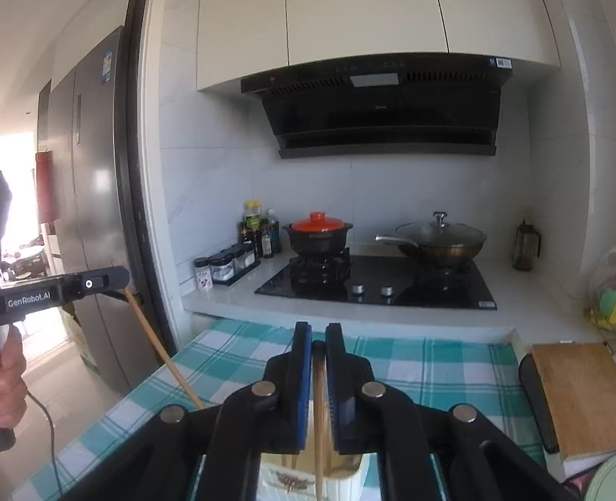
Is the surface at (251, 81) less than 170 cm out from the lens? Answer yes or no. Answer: yes
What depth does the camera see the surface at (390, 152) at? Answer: About 106.4 cm.
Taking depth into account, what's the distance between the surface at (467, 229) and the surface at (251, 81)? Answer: That's roughly 87.5 cm.
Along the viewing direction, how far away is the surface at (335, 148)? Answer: 111.9 cm or so.
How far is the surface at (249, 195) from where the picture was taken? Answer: I'd estimate 135.7 cm.
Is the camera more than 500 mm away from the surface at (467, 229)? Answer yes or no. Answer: yes
